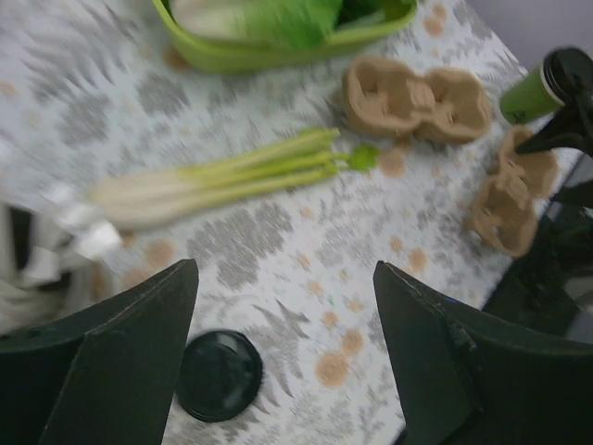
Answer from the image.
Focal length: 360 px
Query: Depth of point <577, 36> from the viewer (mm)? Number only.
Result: 611
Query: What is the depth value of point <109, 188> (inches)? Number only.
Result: 14.2
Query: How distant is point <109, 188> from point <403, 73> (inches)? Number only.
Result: 15.4
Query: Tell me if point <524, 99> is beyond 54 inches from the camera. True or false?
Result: False
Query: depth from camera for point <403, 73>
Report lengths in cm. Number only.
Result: 48.5
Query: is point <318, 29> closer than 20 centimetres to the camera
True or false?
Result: False
